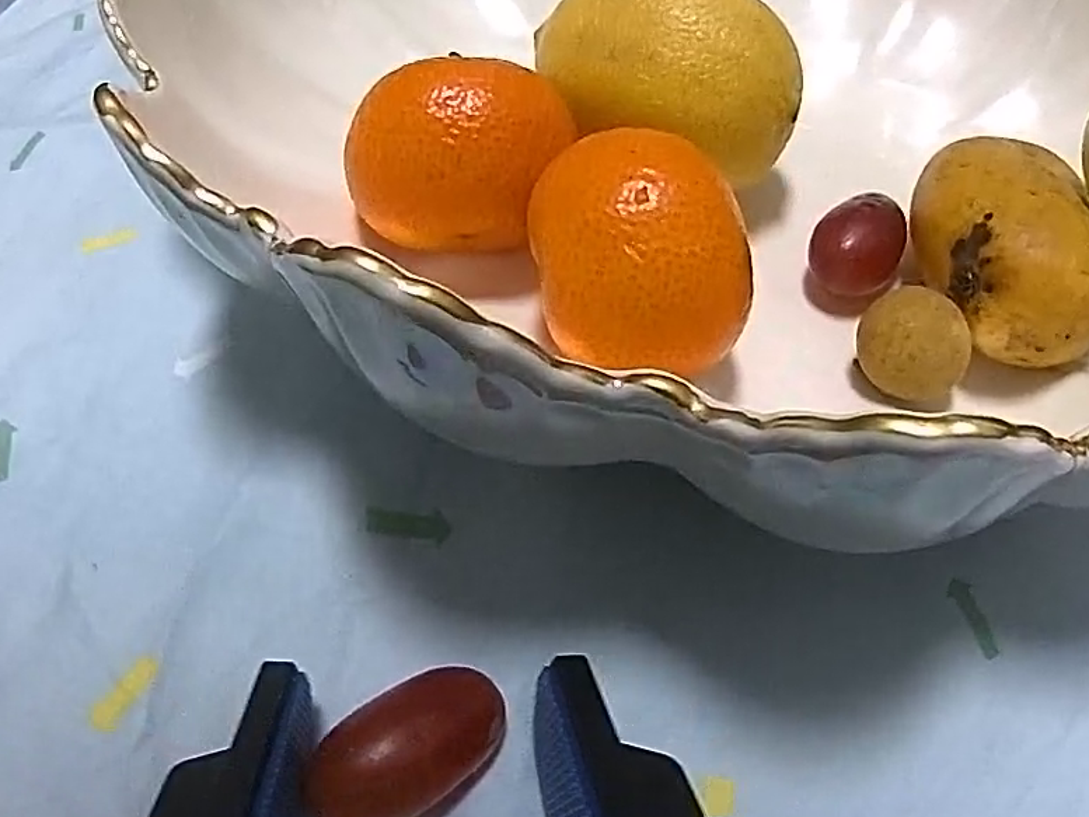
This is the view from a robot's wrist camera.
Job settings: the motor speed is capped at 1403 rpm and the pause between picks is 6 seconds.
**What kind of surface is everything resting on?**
It is a light blue cloth with small green and yellow marks on it.

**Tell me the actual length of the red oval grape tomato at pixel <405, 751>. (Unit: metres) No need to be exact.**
Around 0.03 m

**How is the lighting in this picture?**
Bright glare up top, soft shadows below

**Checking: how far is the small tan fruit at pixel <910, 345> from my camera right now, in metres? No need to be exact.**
Around 0.14 m

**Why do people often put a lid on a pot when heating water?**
A lid keeps heat in, so the water boils sooner.

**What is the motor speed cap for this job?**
1403 rpm

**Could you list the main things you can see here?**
Bowl, assorted fruit, gripper jaws, patterned cloth

